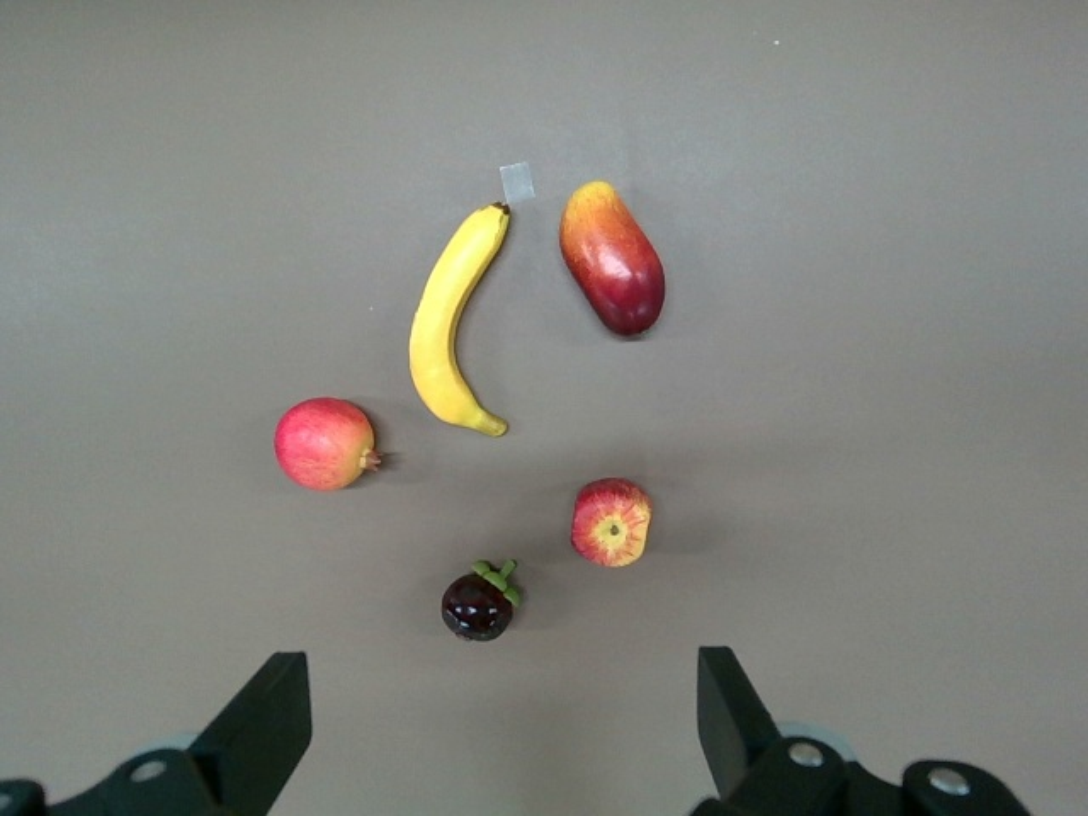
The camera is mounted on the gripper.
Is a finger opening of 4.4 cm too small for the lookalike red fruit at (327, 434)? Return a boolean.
true
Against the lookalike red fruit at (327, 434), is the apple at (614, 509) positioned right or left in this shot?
right
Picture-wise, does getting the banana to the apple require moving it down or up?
down
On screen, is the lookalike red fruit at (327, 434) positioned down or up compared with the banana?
down
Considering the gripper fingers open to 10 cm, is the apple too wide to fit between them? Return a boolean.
false
